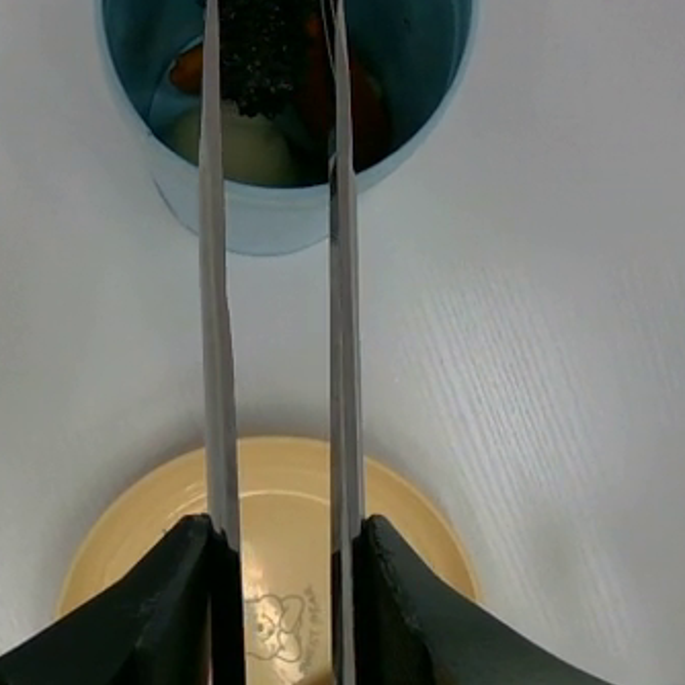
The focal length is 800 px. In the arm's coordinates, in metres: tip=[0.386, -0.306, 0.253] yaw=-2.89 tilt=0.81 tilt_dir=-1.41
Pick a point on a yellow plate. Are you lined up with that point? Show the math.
Yellow plate: at (284, 470)
Spot straight below the gripper: (248, 445)
Gap right in the picture ~ 0.016 m
Gap up in the picture ~ -0.013 m
Picture right, in the arm's axes = (cos(yaw), sin(yaw)) = (cos(-2.89), sin(-2.89)) = (-0.969, -0.249)
Picture up, in the arm's axes = (-sin(yaw), cos(yaw)) = (0.249, -0.969)
Move = gap right * picture right + gap up * picture up = 0.016 * (-0.969, -0.249) + (-0.013) * (0.249, -0.969) = (-0.019, 0.009) m
Target = tip + move = (0.386, -0.306) + (-0.019, 0.009) = (0.367, -0.297) m
Length of the move = sqrt((-0.019)**2 + 0.009**2) = 0.021 m
Lined up (within 0.02 m)? 0.021 >= 0.02, so no
